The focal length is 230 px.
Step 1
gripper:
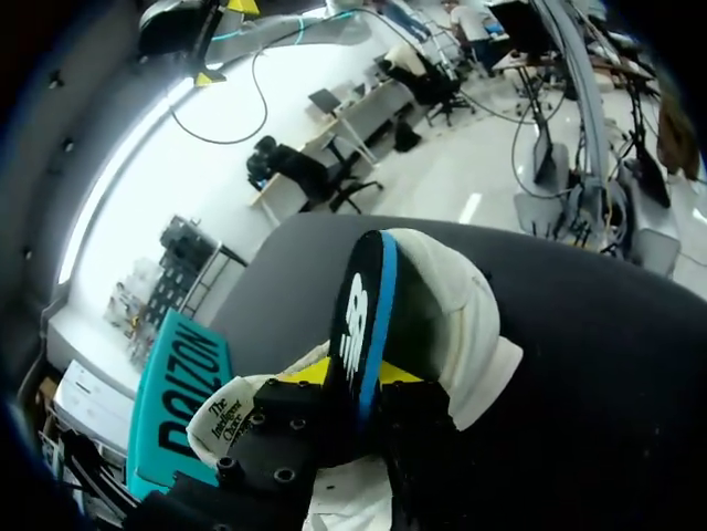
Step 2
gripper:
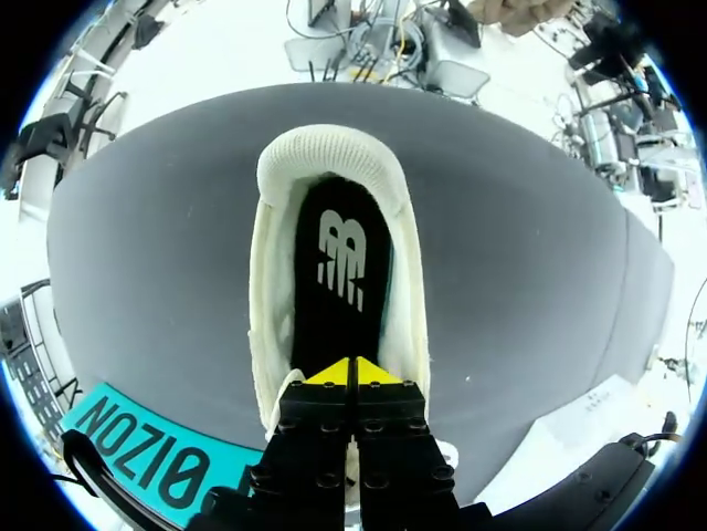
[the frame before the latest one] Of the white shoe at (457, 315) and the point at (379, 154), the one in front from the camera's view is the white shoe at (457, 315).
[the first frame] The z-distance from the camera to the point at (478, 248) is 0.21 meters.
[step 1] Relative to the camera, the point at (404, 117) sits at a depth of 3.26 meters.
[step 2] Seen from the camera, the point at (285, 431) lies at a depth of 0.06 meters.
